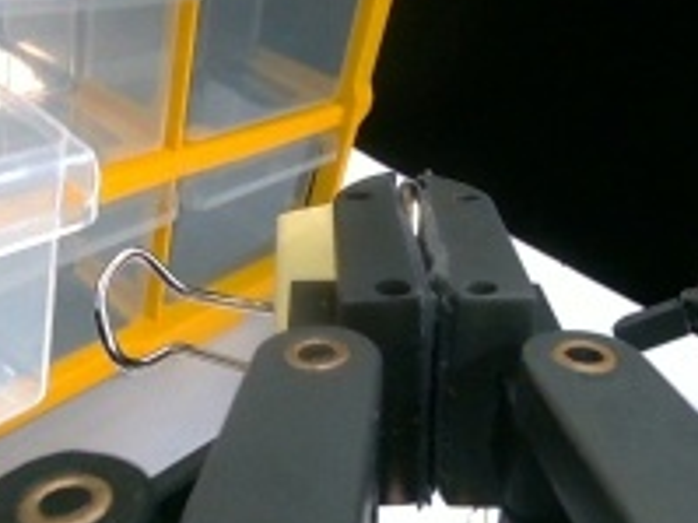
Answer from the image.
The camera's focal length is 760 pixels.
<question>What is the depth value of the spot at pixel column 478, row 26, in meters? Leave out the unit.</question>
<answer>1.09</answer>
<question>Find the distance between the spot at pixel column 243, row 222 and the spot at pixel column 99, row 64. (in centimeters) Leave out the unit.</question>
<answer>15</answer>
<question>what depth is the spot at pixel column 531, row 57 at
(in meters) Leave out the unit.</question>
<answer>1.05</answer>
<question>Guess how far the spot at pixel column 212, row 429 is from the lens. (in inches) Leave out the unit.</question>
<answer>14</answer>
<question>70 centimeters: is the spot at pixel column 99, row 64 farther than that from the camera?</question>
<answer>No</answer>
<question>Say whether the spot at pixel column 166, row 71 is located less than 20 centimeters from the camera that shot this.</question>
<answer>No</answer>
